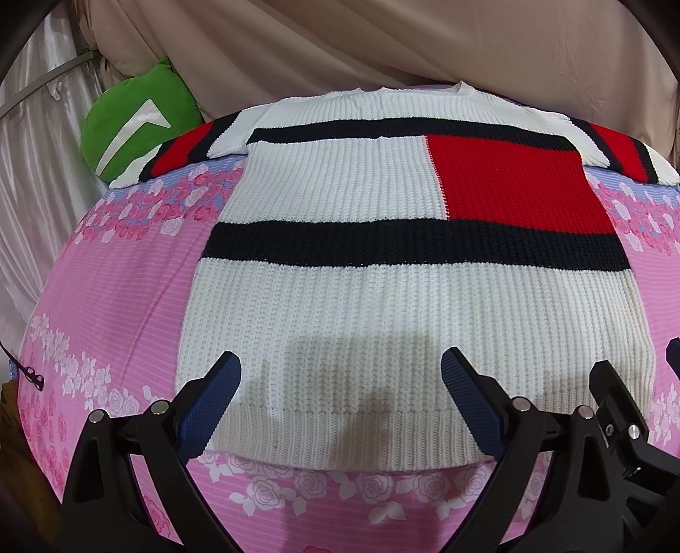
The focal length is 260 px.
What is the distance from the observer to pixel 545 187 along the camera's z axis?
0.734 ft

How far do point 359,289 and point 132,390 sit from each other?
229 millimetres

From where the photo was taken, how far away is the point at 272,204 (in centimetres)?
26.5

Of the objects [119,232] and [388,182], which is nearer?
[388,182]

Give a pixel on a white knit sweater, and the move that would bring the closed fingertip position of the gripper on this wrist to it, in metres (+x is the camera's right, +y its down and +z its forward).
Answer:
(383, 323), offset (0.032, -0.004, 0.052)

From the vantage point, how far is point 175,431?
0.063m

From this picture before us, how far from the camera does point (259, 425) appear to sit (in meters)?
0.156

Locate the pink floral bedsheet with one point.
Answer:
[111, 306]

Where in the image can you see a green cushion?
(136, 115)

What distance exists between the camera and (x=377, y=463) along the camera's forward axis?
13.2cm

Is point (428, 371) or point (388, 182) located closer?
point (428, 371)

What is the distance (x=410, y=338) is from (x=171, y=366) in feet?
0.639

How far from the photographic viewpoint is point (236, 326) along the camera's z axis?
0.198 metres

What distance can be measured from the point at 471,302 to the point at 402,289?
5.4cm

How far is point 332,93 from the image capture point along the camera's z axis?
397 mm

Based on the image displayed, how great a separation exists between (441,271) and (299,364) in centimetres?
12.8

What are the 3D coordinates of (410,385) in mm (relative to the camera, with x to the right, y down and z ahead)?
(47, 68, 157)

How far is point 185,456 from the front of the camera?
0.200 ft

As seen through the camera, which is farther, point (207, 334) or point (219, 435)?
point (207, 334)

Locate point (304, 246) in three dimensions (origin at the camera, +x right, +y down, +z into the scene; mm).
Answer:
(-31, -30, 230)
